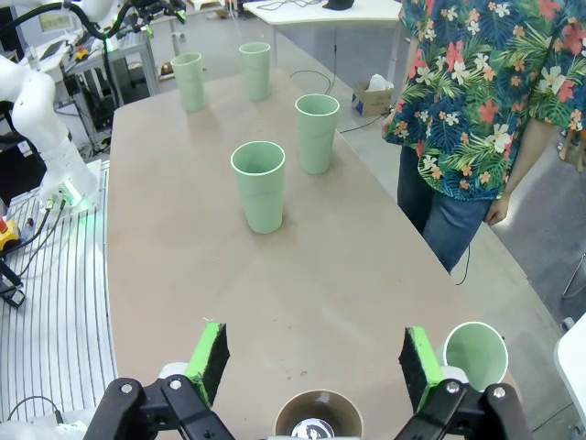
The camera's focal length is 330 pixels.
Input: Could you estimate how much farther pixel <354, 331> is from the camera than the tan cup near <318, 413> in centimetres? Just the number.
Output: 18.6
